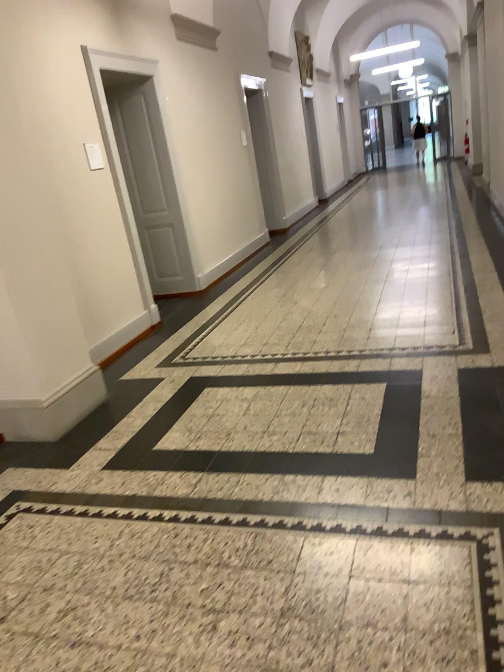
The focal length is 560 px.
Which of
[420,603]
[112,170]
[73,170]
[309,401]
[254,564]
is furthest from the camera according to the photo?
[112,170]

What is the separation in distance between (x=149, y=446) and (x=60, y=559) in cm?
90

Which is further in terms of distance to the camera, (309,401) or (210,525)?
(309,401)

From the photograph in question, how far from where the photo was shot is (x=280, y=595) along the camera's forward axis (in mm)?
1939

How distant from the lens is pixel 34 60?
13.3ft

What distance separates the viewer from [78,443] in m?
3.30

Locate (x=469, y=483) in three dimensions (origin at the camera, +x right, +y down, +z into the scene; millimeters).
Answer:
(915, 629, 2357)

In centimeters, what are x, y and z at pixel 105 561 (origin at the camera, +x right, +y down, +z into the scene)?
(-60, 92, 225)

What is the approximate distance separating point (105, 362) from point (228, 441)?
1.97m

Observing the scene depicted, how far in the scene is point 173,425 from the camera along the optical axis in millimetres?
3342

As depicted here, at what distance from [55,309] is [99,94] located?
2394 millimetres

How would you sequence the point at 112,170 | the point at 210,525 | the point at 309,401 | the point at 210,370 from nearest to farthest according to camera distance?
the point at 210,525 → the point at 309,401 → the point at 210,370 → the point at 112,170

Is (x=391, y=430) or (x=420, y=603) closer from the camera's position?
(x=420, y=603)

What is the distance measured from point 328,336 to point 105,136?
261 centimetres

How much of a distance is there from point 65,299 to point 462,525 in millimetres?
2663

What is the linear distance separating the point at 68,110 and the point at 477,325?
359 centimetres

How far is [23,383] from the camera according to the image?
3.35m

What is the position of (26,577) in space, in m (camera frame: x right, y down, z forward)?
(-0.91, 0.97, 2.24)

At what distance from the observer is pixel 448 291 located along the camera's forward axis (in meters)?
4.87

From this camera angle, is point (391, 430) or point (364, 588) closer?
point (364, 588)

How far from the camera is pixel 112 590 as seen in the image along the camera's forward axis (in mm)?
2088

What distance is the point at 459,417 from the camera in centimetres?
288

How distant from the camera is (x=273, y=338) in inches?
178
